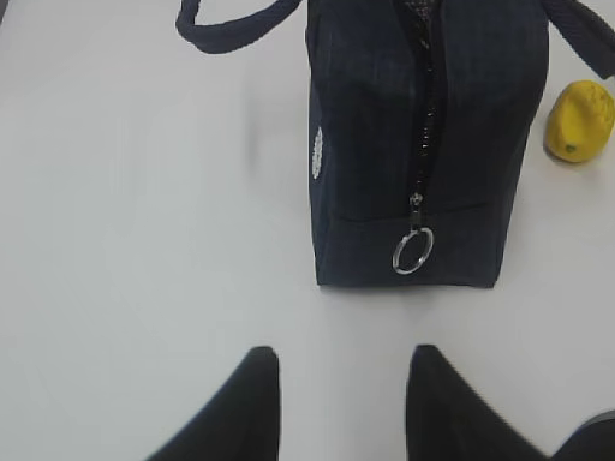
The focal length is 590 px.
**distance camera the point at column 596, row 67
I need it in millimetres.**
I'd estimate 323 millimetres.

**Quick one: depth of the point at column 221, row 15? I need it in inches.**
Depth: 24.6 inches.

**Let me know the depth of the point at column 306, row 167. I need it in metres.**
Somewhere near 0.486 metres.

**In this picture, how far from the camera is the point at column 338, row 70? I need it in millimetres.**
I'd estimate 274 millimetres.

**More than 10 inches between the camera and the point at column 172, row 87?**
yes

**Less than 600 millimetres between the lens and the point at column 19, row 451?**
yes

